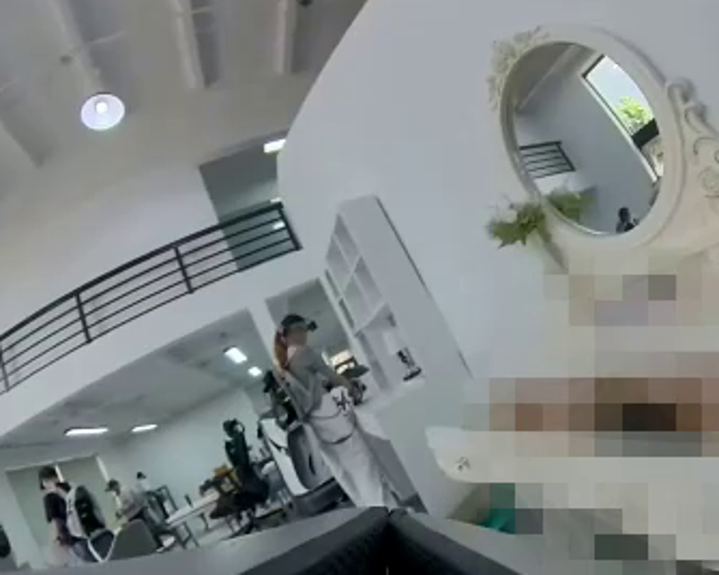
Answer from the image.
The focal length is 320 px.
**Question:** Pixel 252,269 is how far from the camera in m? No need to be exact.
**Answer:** 4.1 metres

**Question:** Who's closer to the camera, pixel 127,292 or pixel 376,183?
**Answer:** Pixel 376,183

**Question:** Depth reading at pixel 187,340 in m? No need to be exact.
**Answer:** 3.8 metres

